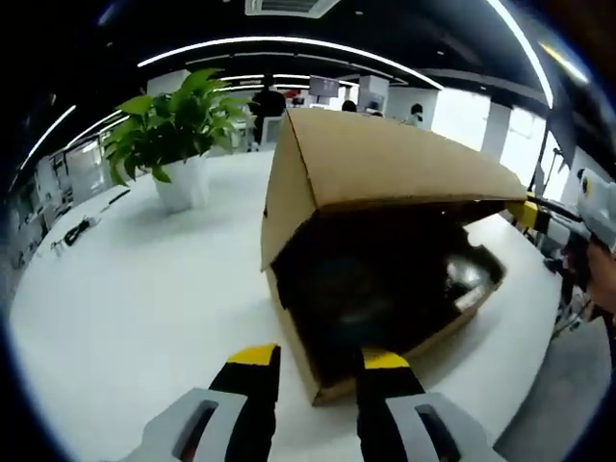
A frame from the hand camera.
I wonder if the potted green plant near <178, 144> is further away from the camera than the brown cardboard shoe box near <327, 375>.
Yes
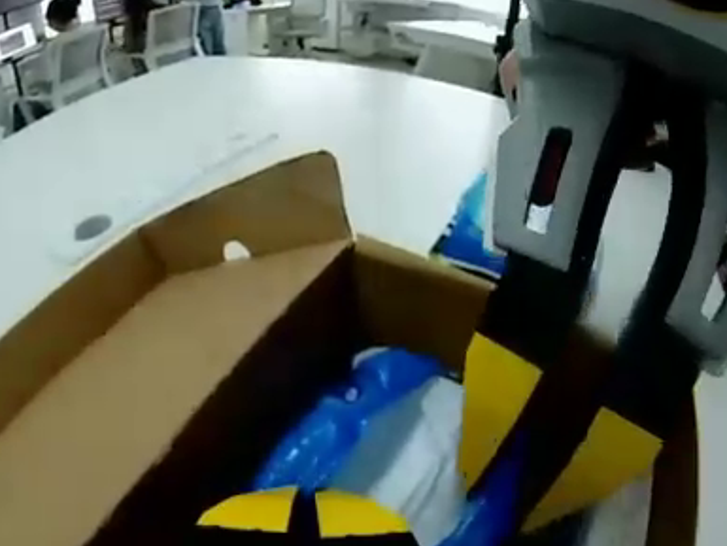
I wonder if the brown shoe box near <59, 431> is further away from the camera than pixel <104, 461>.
Yes
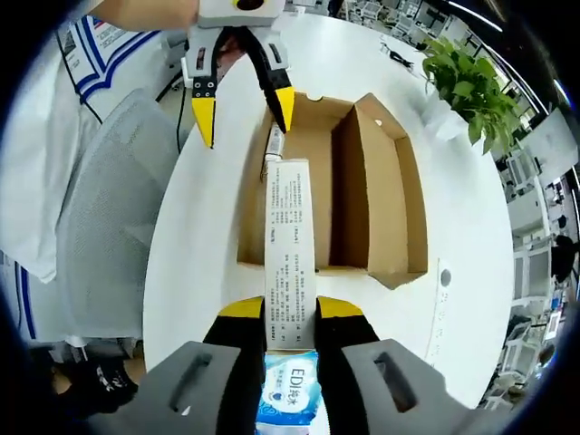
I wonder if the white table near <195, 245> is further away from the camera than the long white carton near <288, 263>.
Yes
